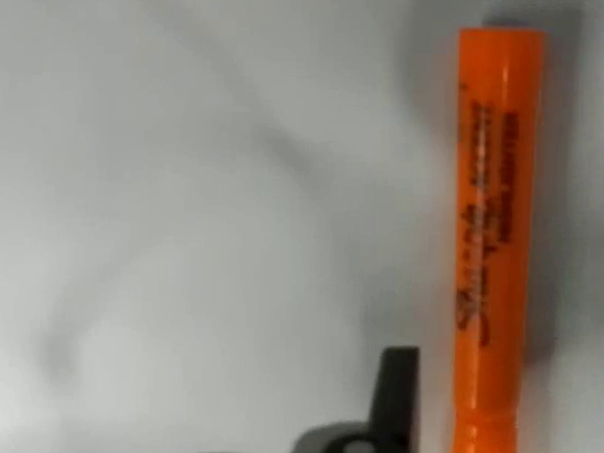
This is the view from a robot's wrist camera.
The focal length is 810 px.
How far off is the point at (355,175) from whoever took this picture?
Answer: 8.0 in
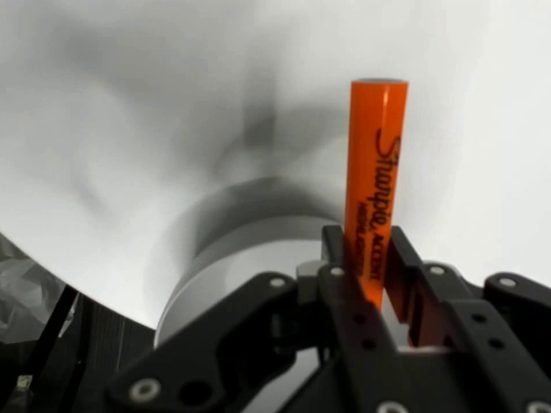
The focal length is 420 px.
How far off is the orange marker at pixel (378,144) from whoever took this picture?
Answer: 5.2 in
